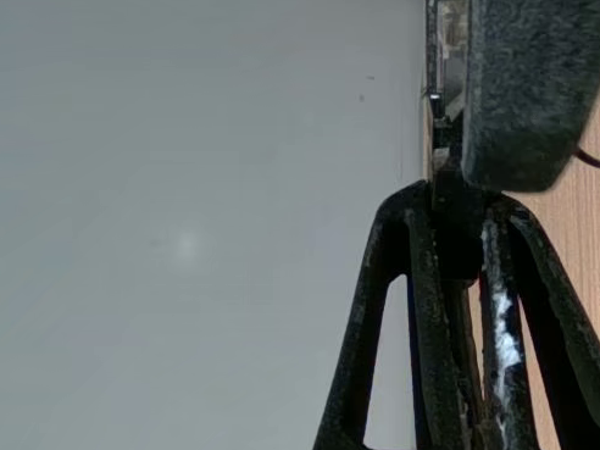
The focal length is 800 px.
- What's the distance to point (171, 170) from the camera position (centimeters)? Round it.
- 48 cm
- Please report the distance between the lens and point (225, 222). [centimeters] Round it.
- 48 cm
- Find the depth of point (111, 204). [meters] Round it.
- 0.46 m
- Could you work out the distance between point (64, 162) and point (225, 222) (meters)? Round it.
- 0.09 m
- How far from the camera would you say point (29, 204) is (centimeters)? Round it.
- 44 cm
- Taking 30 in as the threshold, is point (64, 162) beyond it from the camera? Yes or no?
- no
